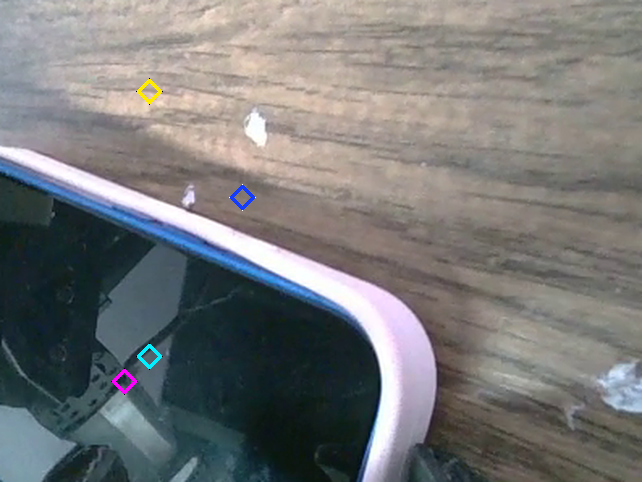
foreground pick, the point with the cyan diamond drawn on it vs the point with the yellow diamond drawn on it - The point with the cyan diamond drawn on it
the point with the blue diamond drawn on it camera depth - 125 mm
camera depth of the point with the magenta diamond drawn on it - 119 mm
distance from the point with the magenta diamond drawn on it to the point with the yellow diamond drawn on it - 67 mm
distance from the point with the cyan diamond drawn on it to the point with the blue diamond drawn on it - 36 mm
